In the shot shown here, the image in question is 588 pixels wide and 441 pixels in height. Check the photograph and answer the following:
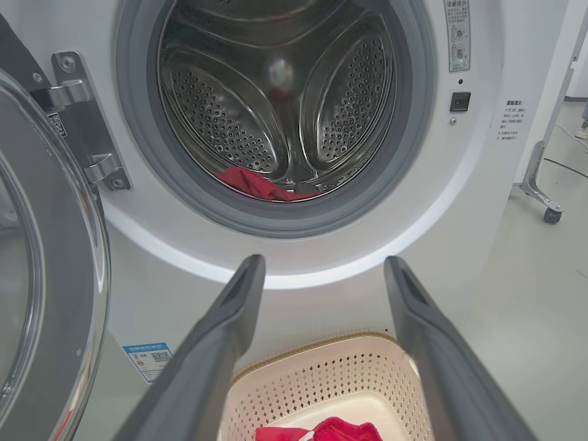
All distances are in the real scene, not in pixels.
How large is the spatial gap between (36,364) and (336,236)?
0.31 metres

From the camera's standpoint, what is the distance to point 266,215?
39.3 centimetres

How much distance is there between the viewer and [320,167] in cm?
44.2

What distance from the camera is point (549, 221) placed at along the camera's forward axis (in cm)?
87.2

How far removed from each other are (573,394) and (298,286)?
0.51 metres

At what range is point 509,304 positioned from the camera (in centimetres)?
62.1

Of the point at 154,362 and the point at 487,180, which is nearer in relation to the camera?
the point at 487,180

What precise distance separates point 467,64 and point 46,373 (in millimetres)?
456

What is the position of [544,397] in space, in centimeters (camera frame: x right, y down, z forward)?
(41.9, 30.0, 44.7)

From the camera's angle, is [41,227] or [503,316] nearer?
[41,227]

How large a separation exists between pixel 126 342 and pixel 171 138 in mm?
315

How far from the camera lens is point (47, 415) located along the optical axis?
0.729ft

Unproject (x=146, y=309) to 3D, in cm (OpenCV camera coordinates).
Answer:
(-19.9, 12.1, 43.0)

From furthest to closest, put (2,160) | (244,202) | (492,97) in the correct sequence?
(244,202)
(492,97)
(2,160)

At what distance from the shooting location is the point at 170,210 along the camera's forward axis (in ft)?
1.23

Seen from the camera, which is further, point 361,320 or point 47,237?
point 361,320

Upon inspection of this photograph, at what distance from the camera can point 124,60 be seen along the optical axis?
28.6 centimetres

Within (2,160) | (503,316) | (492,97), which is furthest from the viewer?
(503,316)

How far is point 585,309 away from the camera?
1.915ft

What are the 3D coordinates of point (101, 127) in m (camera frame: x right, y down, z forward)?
(-0.188, -0.091, 0.310)

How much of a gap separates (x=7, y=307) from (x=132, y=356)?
12.15 inches

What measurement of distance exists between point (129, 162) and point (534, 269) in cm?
90.1

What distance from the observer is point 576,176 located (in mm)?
1127
